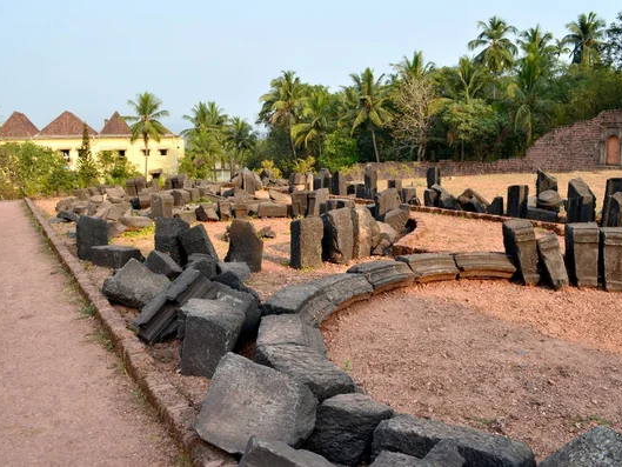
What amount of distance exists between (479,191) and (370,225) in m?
12.5

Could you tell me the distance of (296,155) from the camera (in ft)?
154

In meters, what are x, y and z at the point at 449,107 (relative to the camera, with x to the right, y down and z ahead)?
(8.59, -7.79, 36.03)

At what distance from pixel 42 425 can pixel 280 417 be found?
1768mm

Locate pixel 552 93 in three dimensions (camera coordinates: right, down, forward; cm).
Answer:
(1570, -911, 3792)

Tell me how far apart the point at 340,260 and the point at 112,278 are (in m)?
3.62

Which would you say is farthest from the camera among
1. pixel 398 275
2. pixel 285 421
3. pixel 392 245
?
pixel 392 245

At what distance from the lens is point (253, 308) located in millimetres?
5455

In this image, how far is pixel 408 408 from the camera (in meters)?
4.15

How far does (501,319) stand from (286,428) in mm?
3609

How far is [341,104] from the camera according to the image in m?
45.9

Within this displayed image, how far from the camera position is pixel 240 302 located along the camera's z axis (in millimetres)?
5486

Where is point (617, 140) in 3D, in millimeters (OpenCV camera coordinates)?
(16249, -4920, 30845)

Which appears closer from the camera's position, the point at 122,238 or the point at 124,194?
the point at 122,238

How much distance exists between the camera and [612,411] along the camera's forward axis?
411cm

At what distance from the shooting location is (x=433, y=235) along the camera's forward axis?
37.1 ft

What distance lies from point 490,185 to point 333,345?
20.1 m

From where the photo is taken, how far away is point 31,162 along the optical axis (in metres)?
28.9

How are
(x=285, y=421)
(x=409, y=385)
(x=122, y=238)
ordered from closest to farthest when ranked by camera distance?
(x=285, y=421) < (x=409, y=385) < (x=122, y=238)

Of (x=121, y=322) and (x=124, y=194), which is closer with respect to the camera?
(x=121, y=322)

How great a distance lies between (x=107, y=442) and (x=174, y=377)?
96cm

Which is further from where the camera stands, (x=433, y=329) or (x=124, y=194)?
(x=124, y=194)

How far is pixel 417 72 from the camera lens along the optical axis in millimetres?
38740
